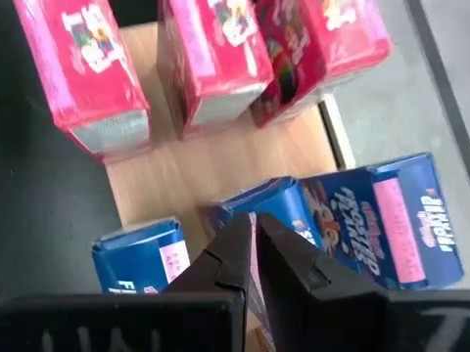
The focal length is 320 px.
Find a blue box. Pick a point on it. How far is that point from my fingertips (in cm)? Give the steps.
Where the fingertips would meet: at (259, 228), depth ~ 10.9 cm
Blue box: at (139, 253), depth ~ 13.8 cm
Ahead = object depth - fingertip depth = 13.8 - 10.9 = 2.9 cm
Right of the fingertips ~ -4.9 cm
Down from the fingertips ~ 1.6 cm
Distance = sqrt(ahead**2 + right**2 + down**2) = sqrt(2.9**2 + (-4.9)**2 + 1.6**2) = 5.9 cm
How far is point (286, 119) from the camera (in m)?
0.28
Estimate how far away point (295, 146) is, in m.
0.29
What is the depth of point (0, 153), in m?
0.28
